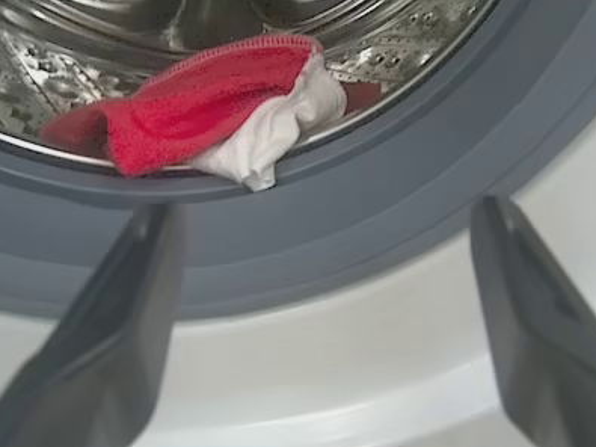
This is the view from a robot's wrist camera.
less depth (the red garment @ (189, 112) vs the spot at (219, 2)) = The red garment @ (189, 112).
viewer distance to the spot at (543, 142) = 9 in.
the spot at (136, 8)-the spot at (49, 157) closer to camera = The spot at (49, 157).
